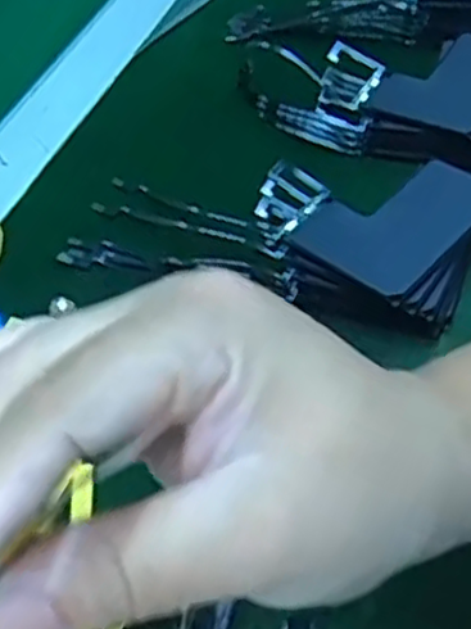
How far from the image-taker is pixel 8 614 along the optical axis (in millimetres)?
157

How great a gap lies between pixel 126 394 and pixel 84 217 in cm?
27.2

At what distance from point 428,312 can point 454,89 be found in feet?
0.462

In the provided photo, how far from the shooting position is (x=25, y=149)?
45.6 centimetres

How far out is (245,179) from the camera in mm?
458

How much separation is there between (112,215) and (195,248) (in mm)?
58

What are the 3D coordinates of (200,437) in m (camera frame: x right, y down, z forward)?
(-0.007, 0.023, 0.171)

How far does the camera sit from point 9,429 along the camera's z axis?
0.159 meters

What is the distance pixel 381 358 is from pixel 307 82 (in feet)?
0.471

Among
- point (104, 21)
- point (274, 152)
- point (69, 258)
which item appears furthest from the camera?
point (104, 21)

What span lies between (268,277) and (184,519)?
0.691 feet

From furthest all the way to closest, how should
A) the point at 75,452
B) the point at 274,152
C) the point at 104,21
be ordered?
the point at 104,21
the point at 274,152
the point at 75,452

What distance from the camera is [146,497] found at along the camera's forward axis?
16.5 cm

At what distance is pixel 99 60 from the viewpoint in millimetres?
501

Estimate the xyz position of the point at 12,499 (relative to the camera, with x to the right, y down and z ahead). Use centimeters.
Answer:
(-3.8, 3.2, 15.5)

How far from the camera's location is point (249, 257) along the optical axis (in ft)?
1.192

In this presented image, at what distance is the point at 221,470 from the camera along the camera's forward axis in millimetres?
167

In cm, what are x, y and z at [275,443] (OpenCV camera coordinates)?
(0.8, 2.4, 16.8)

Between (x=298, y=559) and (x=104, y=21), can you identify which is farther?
(x=104, y=21)

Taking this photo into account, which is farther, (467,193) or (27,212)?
(27,212)

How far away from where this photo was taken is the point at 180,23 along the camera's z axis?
1.724 ft

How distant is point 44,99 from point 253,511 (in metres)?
0.372

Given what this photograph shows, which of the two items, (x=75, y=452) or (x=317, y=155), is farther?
(x=317, y=155)
